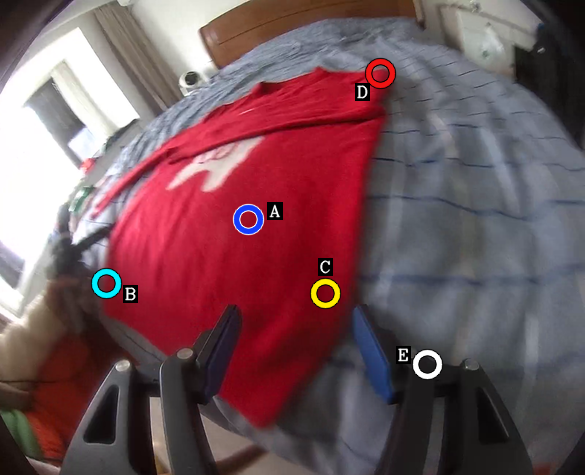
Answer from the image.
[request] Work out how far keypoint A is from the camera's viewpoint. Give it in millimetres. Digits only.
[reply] 152
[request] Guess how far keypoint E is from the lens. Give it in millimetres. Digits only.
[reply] 63
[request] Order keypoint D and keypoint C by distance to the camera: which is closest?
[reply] keypoint C
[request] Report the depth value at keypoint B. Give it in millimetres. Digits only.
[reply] 218
